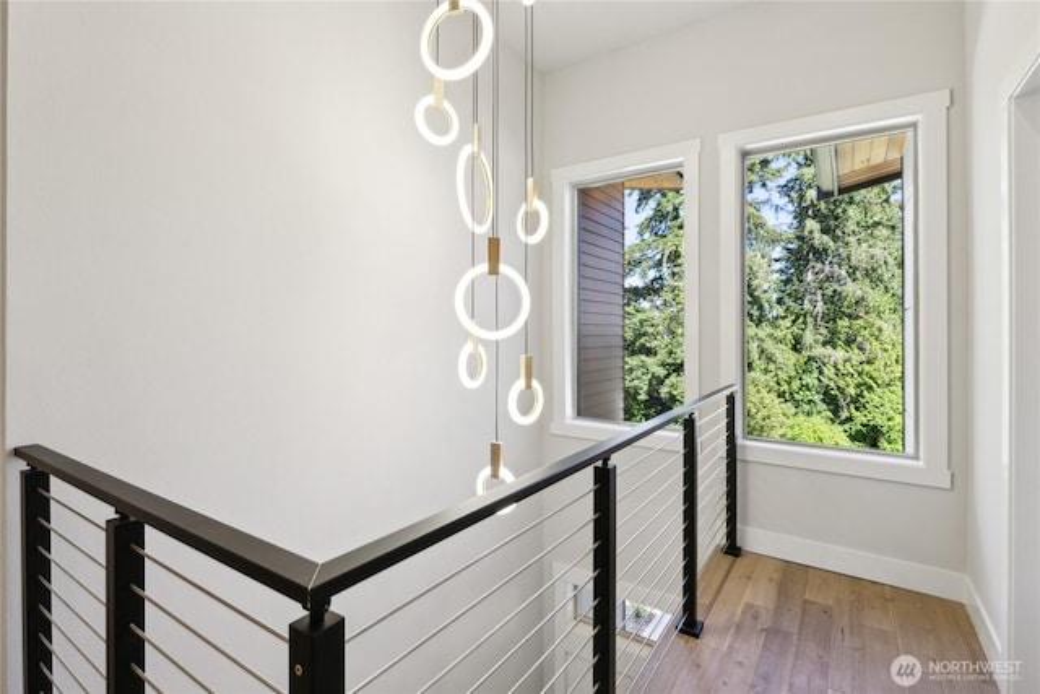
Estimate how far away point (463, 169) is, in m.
2.049
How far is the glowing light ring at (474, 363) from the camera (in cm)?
232.0
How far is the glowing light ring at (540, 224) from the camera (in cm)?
237.9
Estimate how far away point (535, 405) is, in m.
2.352
